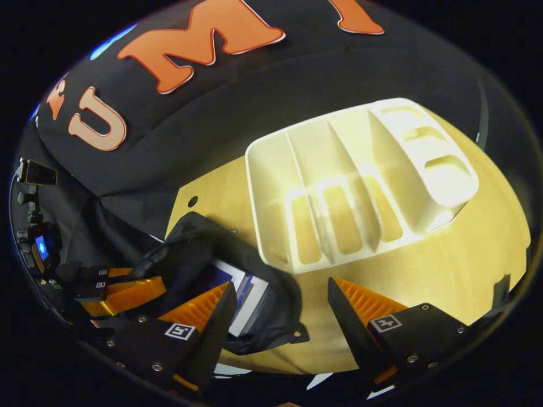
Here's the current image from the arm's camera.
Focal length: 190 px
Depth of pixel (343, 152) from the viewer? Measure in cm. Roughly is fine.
32 centimetres
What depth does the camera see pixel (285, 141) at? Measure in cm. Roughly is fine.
31 centimetres
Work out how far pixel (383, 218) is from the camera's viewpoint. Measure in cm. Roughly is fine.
29 centimetres
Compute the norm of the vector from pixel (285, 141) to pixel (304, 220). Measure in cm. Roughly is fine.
18 centimetres
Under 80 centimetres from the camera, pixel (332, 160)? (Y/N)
Y
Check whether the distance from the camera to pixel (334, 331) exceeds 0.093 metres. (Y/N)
Y
